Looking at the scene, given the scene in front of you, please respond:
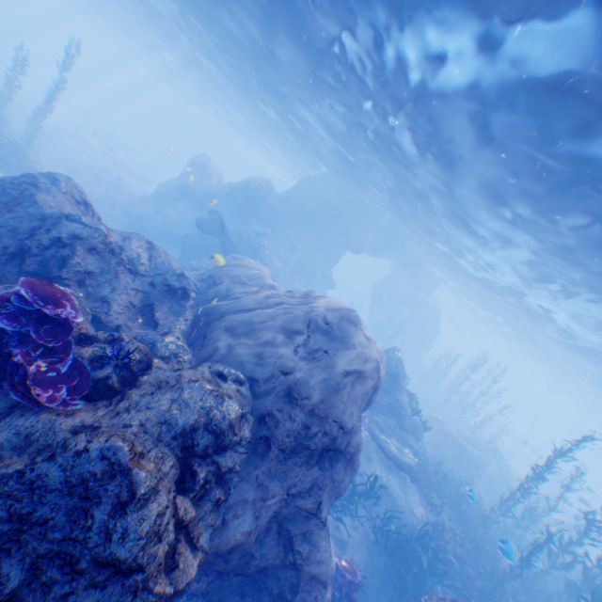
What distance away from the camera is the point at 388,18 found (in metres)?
8.50

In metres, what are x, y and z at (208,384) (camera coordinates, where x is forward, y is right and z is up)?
(4.82, -1.48, -1.33)

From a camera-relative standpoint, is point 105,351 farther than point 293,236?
No

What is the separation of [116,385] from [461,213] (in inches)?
710

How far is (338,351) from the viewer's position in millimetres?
6789

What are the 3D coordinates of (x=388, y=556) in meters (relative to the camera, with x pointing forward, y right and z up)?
(10.03, 2.93, -8.51)

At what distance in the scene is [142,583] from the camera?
2.75 metres

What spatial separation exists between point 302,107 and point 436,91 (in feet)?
37.9

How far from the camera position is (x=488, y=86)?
8.23m

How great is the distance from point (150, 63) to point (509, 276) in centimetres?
5539

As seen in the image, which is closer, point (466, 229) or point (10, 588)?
point (10, 588)

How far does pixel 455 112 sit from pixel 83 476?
12898 millimetres

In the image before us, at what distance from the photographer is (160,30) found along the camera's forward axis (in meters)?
25.7

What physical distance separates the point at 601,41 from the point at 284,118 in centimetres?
2149

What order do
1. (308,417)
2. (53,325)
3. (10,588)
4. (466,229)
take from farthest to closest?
(466,229)
(308,417)
(53,325)
(10,588)

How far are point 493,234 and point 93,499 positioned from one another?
19.1 meters

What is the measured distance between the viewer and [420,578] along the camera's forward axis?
988 cm

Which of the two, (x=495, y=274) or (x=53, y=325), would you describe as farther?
(x=495, y=274)

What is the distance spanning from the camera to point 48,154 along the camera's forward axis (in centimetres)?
2436

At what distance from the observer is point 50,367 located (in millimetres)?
3832

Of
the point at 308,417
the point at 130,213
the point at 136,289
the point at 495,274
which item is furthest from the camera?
the point at 130,213

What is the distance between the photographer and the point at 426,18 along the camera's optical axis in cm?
771

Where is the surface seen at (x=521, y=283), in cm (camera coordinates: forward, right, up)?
(1994, 1461, 115)
